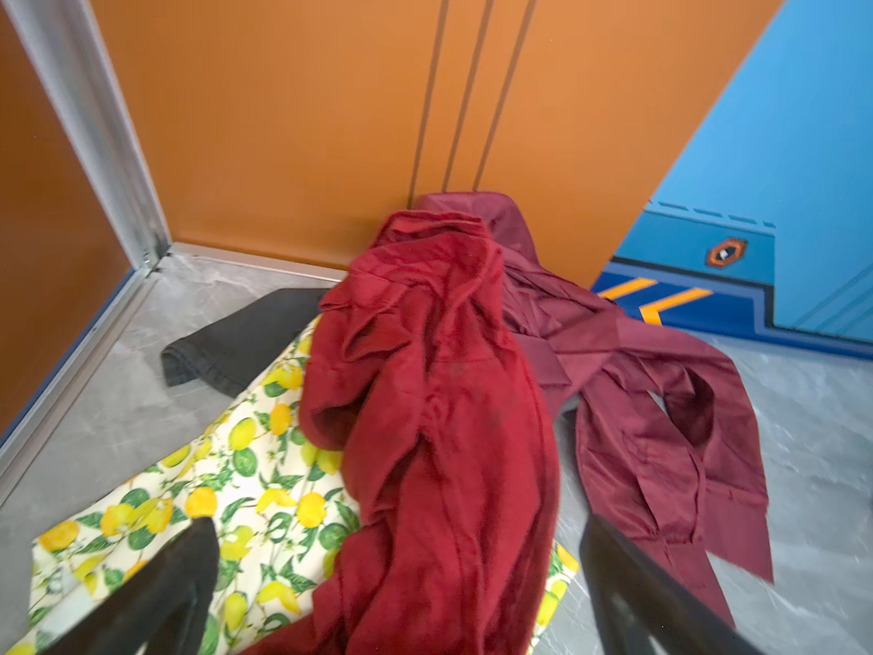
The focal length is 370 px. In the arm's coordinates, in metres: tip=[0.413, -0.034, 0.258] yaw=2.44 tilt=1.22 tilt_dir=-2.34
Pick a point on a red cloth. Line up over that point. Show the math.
Red cloth: pixel (435, 402)
Where the gripper would land: (352, 630)
Offset right in the image ~ 0.041 m
Offset up in the image ~ 0.107 m
Image right, in the arm's axes = (cos(yaw), sin(yaw)) = (cos(2.44), sin(2.44)) = (-0.764, 0.645)
Image up, in the arm's axes = (-sin(yaw), cos(yaw)) = (-0.645, -0.764)
Move = offset right * image right + offset up * image up = 0.041 * (-0.764, 0.645) + 0.107 * (-0.645, -0.764) = (-0.100, -0.055) m
New position = tip + move = (0.413, -0.034) + (-0.100, -0.055) = (0.313, -0.089) m
Distance to move = sqrt((-0.100)**2 + (-0.055)**2) = 0.114 m
Lined up to begin with (within 0.02 m)? 0.114 >= 0.02, so no
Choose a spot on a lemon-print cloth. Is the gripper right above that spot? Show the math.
Lemon-print cloth: pixel (227, 487)
Where the gripper would land: (352, 630)
Offset right in the image ~ -0.098 m
Offset up in the image ~ 0.081 m
Image right, in the arm's axes = (cos(yaw), sin(yaw)) = (cos(2.44), sin(2.44)) = (-0.764, 0.645)
Image up, in the arm's axes = (-sin(yaw), cos(yaw)) = (-0.645, -0.764)
Move = offset right * image right + offset up * image up = -0.098 * (-0.764, 0.645) + 0.081 * (-0.645, -0.764) = (0.023, -0.125) m
New position = tip + move = (0.413, -0.034) + (0.023, -0.125) = (0.436, -0.159) m
Distance to move = sqrt(0.023**2 + (-0.125)**2) = 0.127 m
Lined up (within 0.02 m)? 0.127 >= 0.02, so no
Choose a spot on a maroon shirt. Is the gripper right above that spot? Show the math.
Maroon shirt: pixel (647, 413)
Where the gripper would land: (352, 630)
Offset right in the image ~ 0.301 m
Offset up in the image ~ 0.174 m
Image right, in the arm's axes = (cos(yaw), sin(yaw)) = (cos(2.44), sin(2.44)) = (-0.764, 0.645)
Image up, in the arm's axes = (-sin(yaw), cos(yaw)) = (-0.645, -0.764)
Move = offset right * image right + offset up * image up = 0.301 * (-0.764, 0.645) + 0.174 * (-0.645, -0.764) = (-0.342, 0.061) m
New position = tip + move = (0.413, -0.034) + (-0.342, 0.061) = (0.071, 0.027) m
Distance to move = sqrt((-0.342)**2 + 0.061**2) = 0.347 m
Lined up (within 0.02 m)? 0.347 >= 0.02, so no
